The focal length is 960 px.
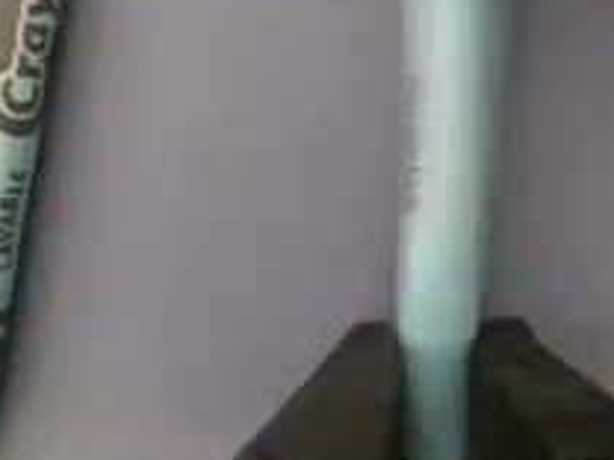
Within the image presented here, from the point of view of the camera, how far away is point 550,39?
97 millimetres

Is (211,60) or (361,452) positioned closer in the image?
(361,452)

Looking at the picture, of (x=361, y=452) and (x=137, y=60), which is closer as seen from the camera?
(x=361, y=452)

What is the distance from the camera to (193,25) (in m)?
0.100

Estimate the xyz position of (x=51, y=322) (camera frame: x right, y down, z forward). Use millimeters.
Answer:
(-27, 10, 105)

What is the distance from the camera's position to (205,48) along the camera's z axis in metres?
0.100

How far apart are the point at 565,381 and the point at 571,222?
0.022 m

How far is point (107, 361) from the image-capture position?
10.5cm

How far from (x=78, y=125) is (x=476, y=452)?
0.179 feet

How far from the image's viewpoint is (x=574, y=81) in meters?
0.098

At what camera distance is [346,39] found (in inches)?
3.88

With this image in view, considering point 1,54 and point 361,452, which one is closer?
point 361,452

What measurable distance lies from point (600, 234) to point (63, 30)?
0.197 ft

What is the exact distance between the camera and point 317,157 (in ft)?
0.330

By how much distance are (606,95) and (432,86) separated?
0.020 m

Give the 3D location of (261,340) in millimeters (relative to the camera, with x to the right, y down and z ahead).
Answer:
(-5, 12, 104)

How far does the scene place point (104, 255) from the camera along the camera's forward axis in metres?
0.104

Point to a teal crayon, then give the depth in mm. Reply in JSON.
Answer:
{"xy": [447, 122], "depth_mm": 91}
